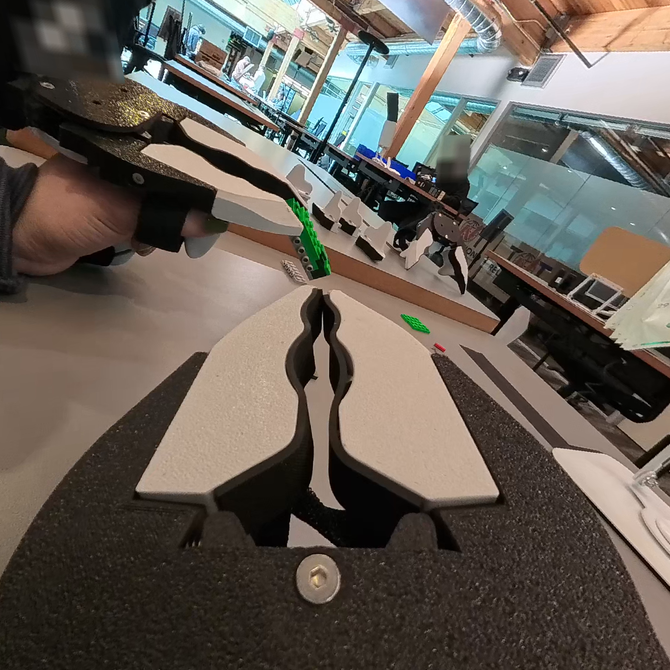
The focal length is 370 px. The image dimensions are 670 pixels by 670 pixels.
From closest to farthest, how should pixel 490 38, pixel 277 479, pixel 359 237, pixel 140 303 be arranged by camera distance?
1. pixel 277 479
2. pixel 140 303
3. pixel 359 237
4. pixel 490 38

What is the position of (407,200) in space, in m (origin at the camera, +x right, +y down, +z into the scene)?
(0.732, -1.392, 3.844)

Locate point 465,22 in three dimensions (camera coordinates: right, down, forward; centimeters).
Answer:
(153.7, -375.5, 440.6)

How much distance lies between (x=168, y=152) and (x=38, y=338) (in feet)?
0.383

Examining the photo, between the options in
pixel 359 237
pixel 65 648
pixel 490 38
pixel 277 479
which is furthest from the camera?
pixel 490 38

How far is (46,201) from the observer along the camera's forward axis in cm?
18.8

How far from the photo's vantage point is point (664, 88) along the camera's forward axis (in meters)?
3.690

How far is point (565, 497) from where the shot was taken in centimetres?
6.6

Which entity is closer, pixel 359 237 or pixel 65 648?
pixel 65 648

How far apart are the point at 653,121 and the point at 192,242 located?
16.770 feet

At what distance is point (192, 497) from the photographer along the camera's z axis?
0.063 meters

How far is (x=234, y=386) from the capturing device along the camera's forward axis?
0.277ft

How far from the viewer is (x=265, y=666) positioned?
0.142ft

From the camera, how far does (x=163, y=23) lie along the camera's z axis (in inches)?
125.90

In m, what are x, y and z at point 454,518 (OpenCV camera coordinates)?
(0.019, 0.029, 0.062)

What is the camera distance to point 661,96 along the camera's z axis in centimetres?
369.0

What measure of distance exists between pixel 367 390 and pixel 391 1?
5852 mm

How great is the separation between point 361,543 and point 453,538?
0.478 ft

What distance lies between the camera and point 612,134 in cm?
409.2

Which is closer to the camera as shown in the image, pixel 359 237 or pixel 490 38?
pixel 359 237

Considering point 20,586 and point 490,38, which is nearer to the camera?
point 20,586

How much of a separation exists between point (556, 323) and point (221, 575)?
6.788 ft

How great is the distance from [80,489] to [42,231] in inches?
7.42
